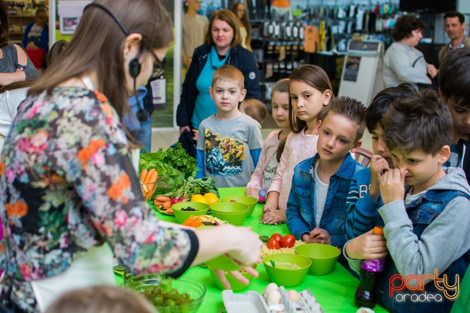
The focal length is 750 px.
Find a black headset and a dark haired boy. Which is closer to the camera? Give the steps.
Black headset: at (132, 62), depth ≈ 170.7 cm
Dark haired boy: at (327, 175), depth ≈ 255.2 cm
Comparison: 170.7 < 255.2
Answer: black headset
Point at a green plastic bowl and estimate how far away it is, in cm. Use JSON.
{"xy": [231, 280], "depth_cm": 206.4}
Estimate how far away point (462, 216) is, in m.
1.912
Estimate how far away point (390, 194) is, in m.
1.957
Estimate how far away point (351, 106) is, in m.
2.468
